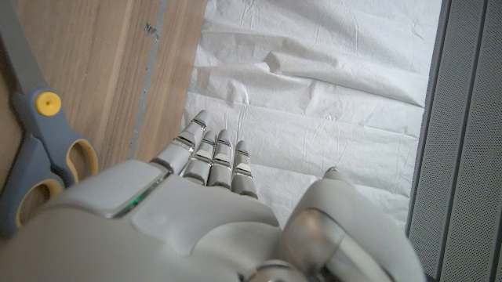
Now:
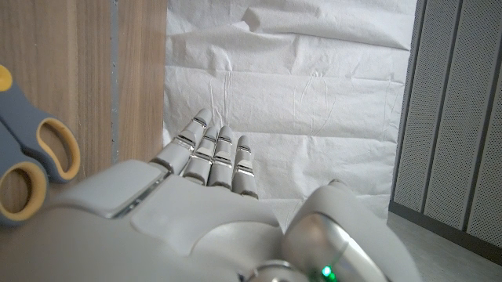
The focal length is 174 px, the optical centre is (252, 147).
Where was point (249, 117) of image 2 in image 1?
[260, 150]
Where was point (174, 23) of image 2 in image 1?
[202, 57]
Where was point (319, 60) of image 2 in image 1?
[333, 105]
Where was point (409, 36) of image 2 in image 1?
[423, 94]
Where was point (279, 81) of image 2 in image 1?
[293, 119]
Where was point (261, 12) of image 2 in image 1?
[282, 56]
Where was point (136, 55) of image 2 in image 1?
[165, 83]
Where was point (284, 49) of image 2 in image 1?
[300, 91]
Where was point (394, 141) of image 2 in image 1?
[407, 195]
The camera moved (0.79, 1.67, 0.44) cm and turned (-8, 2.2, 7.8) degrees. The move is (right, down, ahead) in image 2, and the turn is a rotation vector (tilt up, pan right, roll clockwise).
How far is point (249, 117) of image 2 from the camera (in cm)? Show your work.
Match in image 1: (260, 150)
Lens distortion: small
With the camera's turn undone = (260, 150) rotated by (8, -2.2, -7.8) degrees = (252, 125)
Shift in y = 125 − 117 = 8 px, too small to triangulate
Estimated depth ≈ 56.1 cm
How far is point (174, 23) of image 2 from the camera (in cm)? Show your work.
Match in image 1: (202, 57)
Lens distortion: small, but non-square pixels can throw off triangulation
Estimated depth ≈ 51.0 cm
